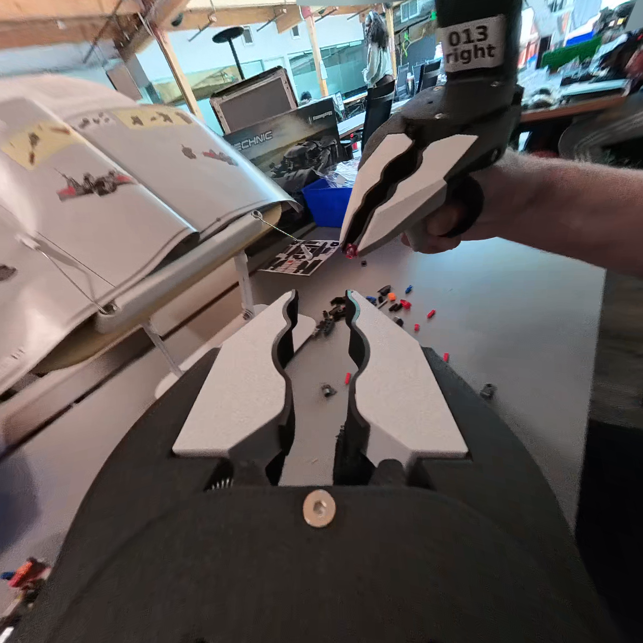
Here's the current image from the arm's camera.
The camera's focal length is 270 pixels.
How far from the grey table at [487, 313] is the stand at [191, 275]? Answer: 360 mm.
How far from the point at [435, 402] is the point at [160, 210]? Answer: 295 mm.
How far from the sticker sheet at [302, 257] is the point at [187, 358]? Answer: 331 mm.
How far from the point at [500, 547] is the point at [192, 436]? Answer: 65 mm.
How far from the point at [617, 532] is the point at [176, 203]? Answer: 453 mm.
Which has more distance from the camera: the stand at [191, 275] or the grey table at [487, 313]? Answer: The grey table.
